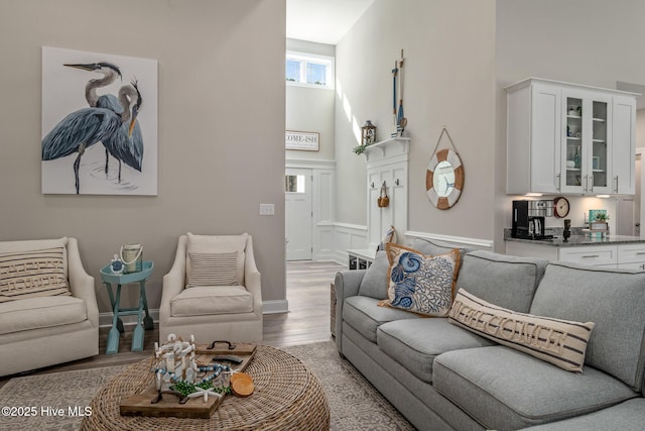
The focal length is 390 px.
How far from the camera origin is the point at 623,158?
4.11 m

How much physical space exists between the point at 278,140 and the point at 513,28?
8.64 ft

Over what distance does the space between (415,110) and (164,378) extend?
449cm

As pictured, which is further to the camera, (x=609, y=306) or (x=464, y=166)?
(x=464, y=166)

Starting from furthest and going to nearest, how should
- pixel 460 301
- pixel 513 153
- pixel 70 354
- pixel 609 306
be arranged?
pixel 513 153 > pixel 70 354 > pixel 460 301 > pixel 609 306

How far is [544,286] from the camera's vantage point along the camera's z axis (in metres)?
1.97

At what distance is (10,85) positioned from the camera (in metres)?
3.46

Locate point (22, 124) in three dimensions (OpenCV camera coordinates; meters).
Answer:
(-2.72, -0.82, 3.50)

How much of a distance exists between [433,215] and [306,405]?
3.54 meters

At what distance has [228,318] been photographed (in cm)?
311

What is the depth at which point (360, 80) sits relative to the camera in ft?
22.5

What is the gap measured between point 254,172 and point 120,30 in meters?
1.87

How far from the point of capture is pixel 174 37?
12.9 feet

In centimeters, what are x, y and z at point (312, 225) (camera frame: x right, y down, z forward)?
(-20, 21, 816)

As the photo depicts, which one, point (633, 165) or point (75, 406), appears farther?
point (633, 165)

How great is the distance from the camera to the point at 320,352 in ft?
10.1

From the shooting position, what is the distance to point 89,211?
3703mm

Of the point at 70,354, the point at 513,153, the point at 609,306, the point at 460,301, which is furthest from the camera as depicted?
the point at 513,153

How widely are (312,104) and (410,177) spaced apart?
3.59 metres

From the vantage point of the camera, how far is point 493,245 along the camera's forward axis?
378 cm

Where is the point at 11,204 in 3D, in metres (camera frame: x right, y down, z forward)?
(-2.82, -0.10, 3.50)

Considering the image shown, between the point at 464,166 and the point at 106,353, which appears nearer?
the point at 106,353

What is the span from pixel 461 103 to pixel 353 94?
3293 mm
